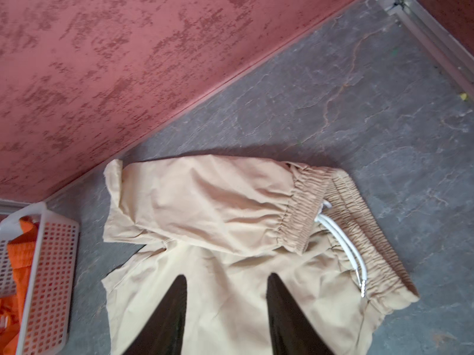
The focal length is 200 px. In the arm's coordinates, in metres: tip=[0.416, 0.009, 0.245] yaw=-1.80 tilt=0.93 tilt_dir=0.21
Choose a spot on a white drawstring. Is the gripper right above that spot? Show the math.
White drawstring: at (323, 218)
Where the gripper would land: (298, 261)
Error right in the picture ≈ 0.037 m
Error up in the picture ≈ 0.049 m
Picture right, in the arm's axes = (cos(yaw), sin(yaw)) = (cos(-1.80), sin(-1.80)) = (-0.227, -0.974)
Picture up, in the arm's axes = (-sin(yaw), cos(yaw)) = (0.974, -0.227)
Move = error right × picture right + error up × picture up = 0.037 × (-0.227, -0.974) + 0.049 × (0.974, -0.227) = (0.039, -0.047) m
Target = tip + move = (0.416, 0.009) + (0.039, -0.047) = (0.455, -0.038) m
Length of the move = √(0.039² + (-0.047)²) = 0.061 m
Lined up (within 0.02 m)? 0.061 ≥ 0.02, so no
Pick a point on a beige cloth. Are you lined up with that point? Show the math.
Beige cloth: at (222, 215)
Where the gripper would land: (298, 261)
Error right in the picture ≈ -0.110 m
Error up in the picture ≈ 0.064 m
Picture right, in the arm's axes = (cos(yaw), sin(yaw)) = (cos(-1.80), sin(-1.80)) = (-0.227, -0.974)
Picture up, in the arm's axes = (-sin(yaw), cos(yaw)) = (0.974, -0.227)
Move = error right × picture right + error up × picture up = -0.110 × (-0.227, -0.974) + 0.064 × (0.974, -0.227) = (0.087, 0.093) m
Target = tip + move = (0.416, 0.009) + (0.087, 0.093) = (0.503, 0.102) m
Length of the move = √(0.087² + 0.093²) = 0.127 m
Lined up (within 0.02 m)? 0.127 ≥ 0.02, so no
